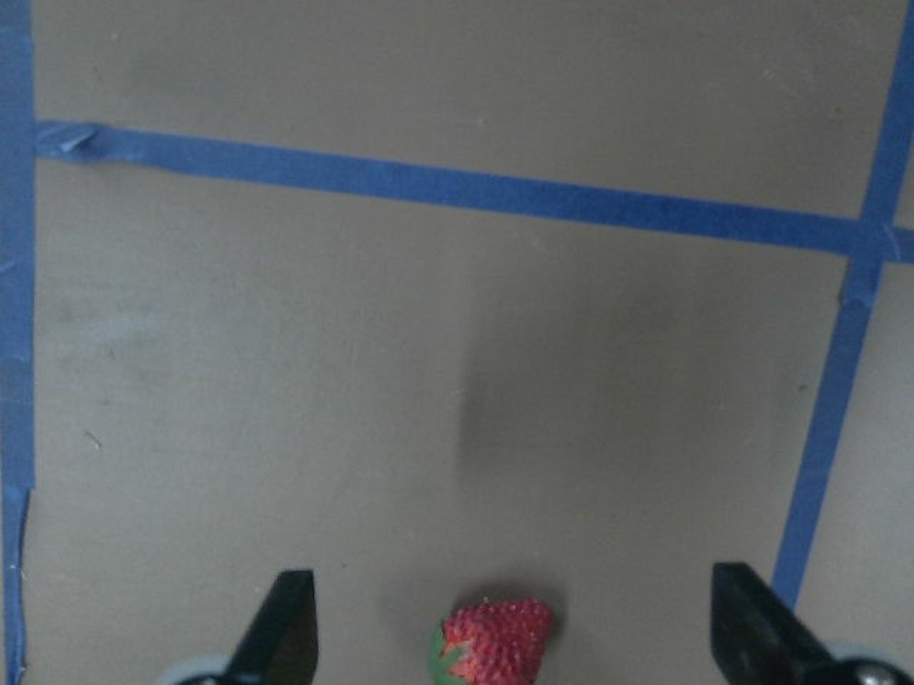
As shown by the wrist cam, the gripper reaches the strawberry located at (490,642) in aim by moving down.
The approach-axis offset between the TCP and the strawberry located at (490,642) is 2 centimeters.
